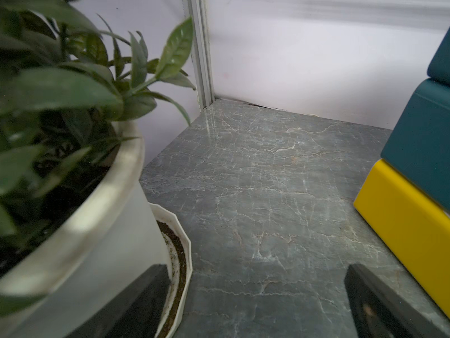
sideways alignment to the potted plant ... 0.060 metres to the left
